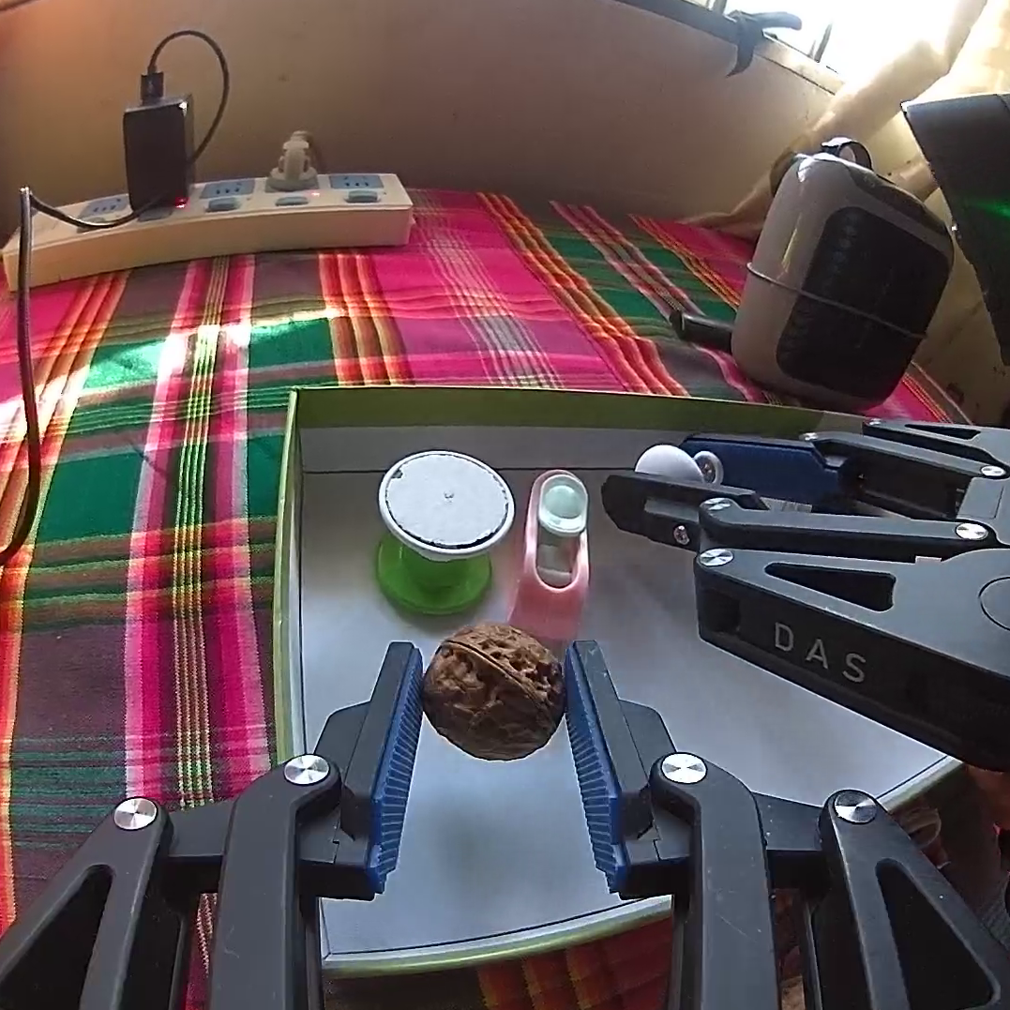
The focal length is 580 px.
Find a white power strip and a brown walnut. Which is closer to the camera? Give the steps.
White power strip: pixel (229, 227), depth ≈ 27.0 cm
Brown walnut: pixel (493, 700), depth ≈ 10.7 cm
Compare the depths: 10.7 < 27.0
Closer: brown walnut
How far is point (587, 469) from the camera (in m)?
0.21
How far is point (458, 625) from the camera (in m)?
0.16
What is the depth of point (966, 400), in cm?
68.7
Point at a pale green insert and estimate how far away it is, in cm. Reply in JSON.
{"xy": [563, 503], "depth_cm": 16.4}
